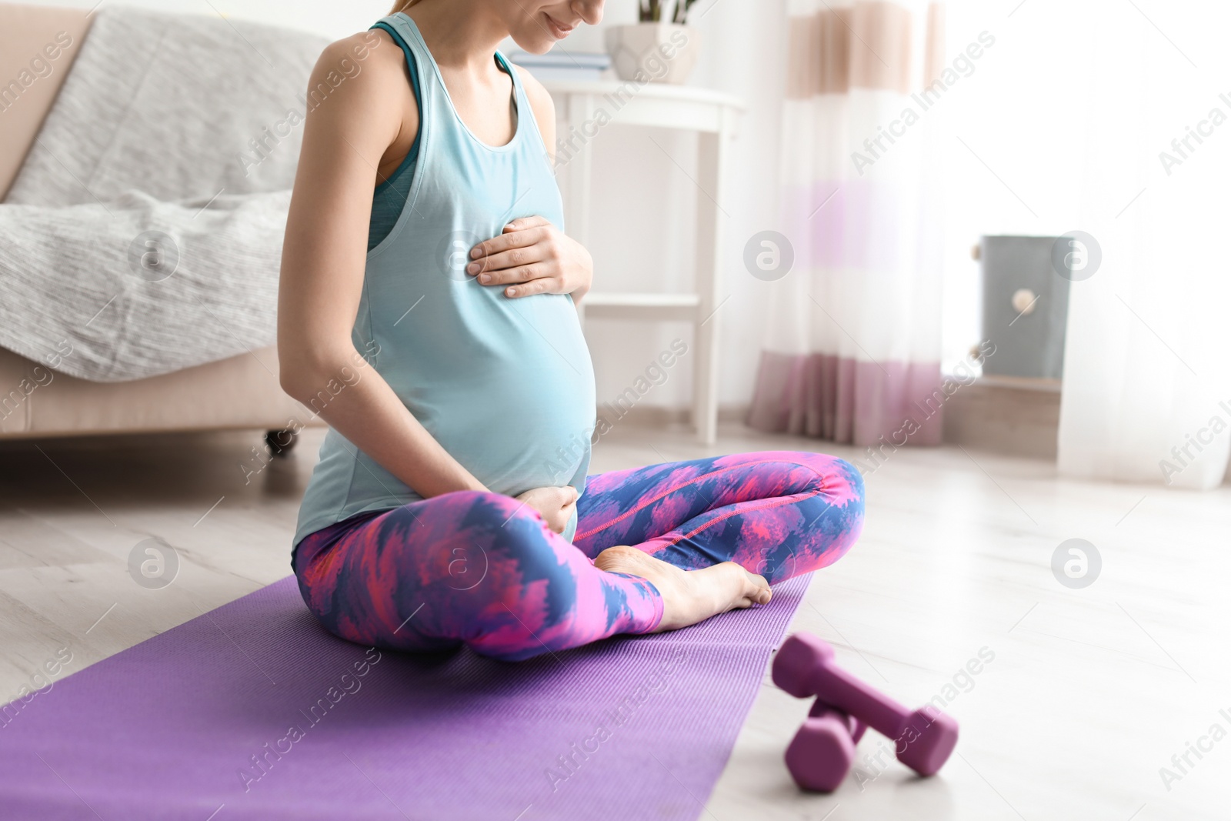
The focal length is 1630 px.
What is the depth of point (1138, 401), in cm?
301.4
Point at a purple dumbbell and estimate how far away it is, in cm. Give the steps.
Position in the image: (865, 702)
Opposite edges: (778, 650), (948, 756)
Size in the image = sqrt((948 - 778)^2 + (756 - 650)^2) = 200 px
Physical size ≈ 19.3 cm
Depth = focal length * physical size / size in the image = 1630 * 19.3 / 200 = 157.3 cm
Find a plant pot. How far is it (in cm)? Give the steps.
Position in the image: (654, 51)
Opposite edges: (607, 49), (698, 53)
Size in the image = sqrt((698 - 607)^2 + (53 - 49)^2) = 91 px
Physical size ≈ 19.4 cm
Depth = focal length * physical size / size in the image = 1630 * 19.4 / 91 = 347.5 cm
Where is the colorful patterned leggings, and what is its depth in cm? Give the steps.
Position in the image: (558, 579)
Opposite edges: (307, 599), (859, 500)
Size in the image = sqrt((859 - 307)^2 + (599 - 500)^2) = 561 px
Physical size ≈ 60.9 cm
Depth = focal length * physical size / size in the image = 1630 * 60.9 / 561 = 176.9 cm
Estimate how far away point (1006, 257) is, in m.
3.44
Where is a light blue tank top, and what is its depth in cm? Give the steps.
Position in the image: (465, 322)
Opposite edges: (420, 496), (498, 53)
Size in the image = sqrt((498 - 420)^2 + (496 - 53)^2) = 450 px
Physical size ≈ 49.6 cm
Depth = focal length * physical size / size in the image = 1630 * 49.6 / 450 = 179.7 cm
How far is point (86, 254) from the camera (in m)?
2.42
